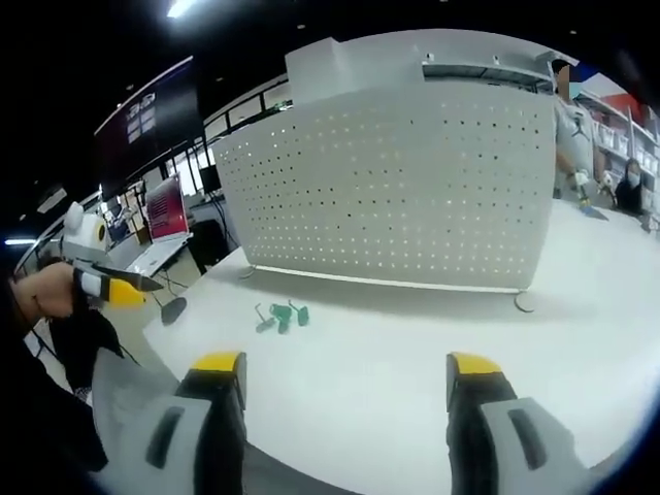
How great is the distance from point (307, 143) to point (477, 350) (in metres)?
0.447

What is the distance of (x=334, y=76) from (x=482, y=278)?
2927mm

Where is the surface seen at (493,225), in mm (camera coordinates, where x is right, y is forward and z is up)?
(251, 302, 48)

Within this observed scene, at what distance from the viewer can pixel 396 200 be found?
352 mm

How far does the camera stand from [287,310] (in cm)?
42.0

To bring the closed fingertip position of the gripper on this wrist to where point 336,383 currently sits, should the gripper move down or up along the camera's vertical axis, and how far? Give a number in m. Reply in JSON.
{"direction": "down", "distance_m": 0.129}

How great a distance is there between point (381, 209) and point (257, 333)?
1.075 ft

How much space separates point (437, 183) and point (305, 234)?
0.287 meters

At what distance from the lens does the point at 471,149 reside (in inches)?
10.18

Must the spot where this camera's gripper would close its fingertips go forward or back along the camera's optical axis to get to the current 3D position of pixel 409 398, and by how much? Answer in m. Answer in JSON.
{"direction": "forward", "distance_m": 0.103}

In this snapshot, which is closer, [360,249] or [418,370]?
[418,370]

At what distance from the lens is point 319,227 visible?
0.442 m

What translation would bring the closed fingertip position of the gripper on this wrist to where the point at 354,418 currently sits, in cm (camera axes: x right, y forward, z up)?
(0.2, 9.2, -15.4)

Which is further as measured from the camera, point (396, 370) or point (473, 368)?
point (396, 370)

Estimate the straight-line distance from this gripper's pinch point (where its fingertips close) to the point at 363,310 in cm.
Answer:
27.6

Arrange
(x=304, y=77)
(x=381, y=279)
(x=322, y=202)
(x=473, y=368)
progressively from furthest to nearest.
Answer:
(x=304, y=77) → (x=381, y=279) → (x=322, y=202) → (x=473, y=368)

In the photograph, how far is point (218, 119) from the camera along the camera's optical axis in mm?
3743

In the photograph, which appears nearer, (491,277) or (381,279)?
(491,277)

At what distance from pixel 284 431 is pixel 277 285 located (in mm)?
356

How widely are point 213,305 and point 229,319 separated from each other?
0.299ft

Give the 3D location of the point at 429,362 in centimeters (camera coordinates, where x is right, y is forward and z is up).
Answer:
(12.5, 27.3, -15.8)

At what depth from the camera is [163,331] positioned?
40.0 cm

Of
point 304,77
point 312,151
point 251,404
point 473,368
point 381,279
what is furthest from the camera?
point 304,77

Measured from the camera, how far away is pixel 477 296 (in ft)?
1.189

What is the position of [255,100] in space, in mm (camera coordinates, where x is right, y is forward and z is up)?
(-1749, 3274, 3037)

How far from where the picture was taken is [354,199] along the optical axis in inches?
14.99

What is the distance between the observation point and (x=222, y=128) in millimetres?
3854
